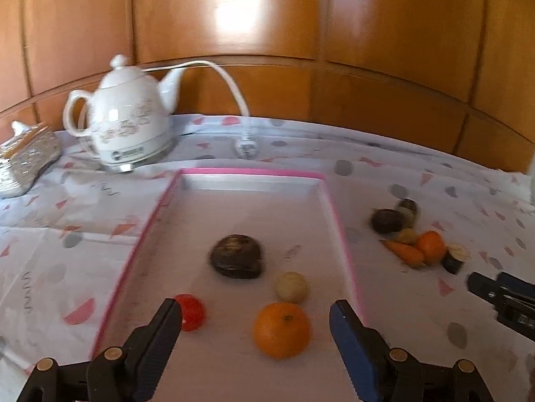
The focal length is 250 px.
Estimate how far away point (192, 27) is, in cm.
35.9
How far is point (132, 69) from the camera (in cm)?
31.5
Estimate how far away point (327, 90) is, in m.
0.435
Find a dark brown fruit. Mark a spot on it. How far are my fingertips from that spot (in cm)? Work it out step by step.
Where the fingertips would meet: pixel (254, 299), depth: about 13.1 cm
Dark brown fruit: pixel (235, 256), depth: about 20.8 cm
Ahead = object depth - fingertip depth = 20.8 - 13.1 = 7.7 cm
Right of the fingertips: about -1.6 cm
Down from the fingertips: about -1.6 cm
Straight-line distance = sqrt(ahead^2 + right^2 + down^2) = sqrt(7.7^2 + (-1.6)^2 + (-1.6)^2) = 8.0 cm
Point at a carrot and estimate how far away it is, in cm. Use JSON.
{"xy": [412, 256], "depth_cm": 23.7}
